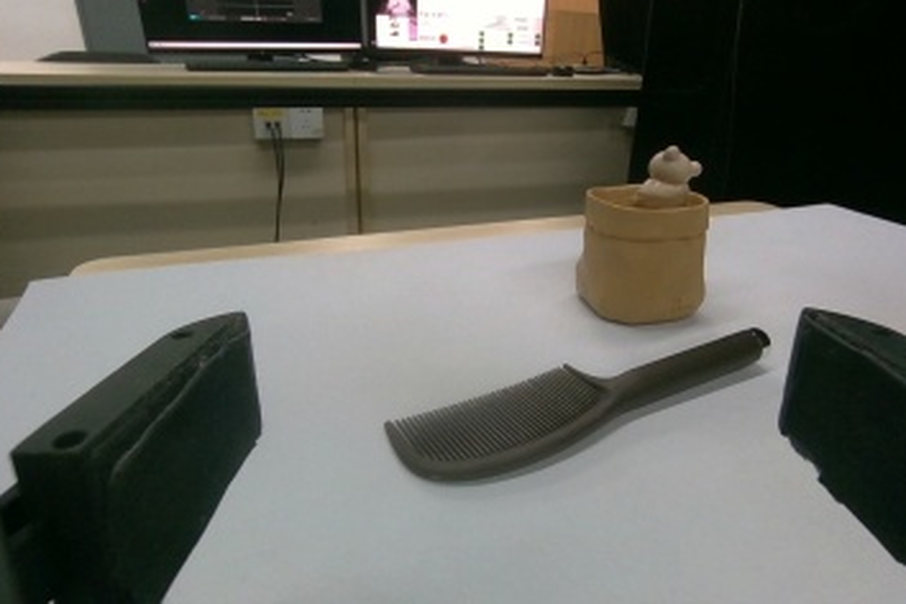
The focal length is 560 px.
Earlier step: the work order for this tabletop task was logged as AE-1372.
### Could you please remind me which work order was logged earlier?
The work order logged earlier was AE-1372.

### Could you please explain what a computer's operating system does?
An operating system manages a computer's hardware and lets other programs run on it.

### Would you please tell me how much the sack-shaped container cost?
Sorry, the photo can't show that.

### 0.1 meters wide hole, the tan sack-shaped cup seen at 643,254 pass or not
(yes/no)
Yes.

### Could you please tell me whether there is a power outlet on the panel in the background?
Yes, there is a power outlet on the panel behind the table.

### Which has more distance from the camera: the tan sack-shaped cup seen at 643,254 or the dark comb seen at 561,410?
tan sack-shaped cup

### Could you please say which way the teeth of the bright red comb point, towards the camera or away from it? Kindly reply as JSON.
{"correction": "The comb is dark grey-brown, not bright red.", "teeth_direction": "away from the camera"}

